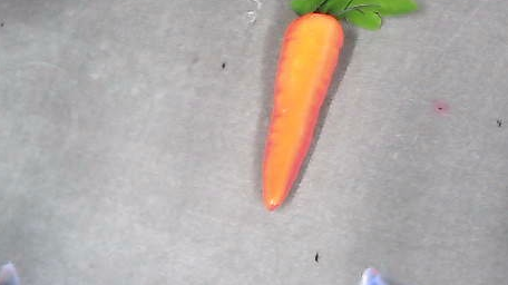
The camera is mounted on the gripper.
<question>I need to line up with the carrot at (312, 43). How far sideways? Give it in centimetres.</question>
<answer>8.2 centimetres to the right.</answer>
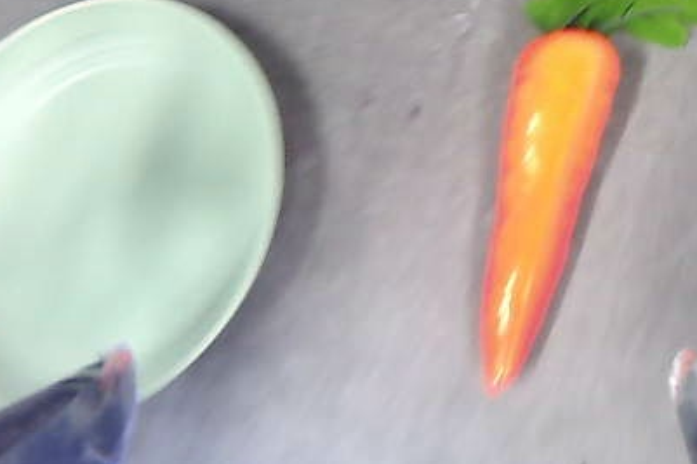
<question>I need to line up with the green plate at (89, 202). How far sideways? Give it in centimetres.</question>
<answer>15.7 centimetres to the left.</answer>
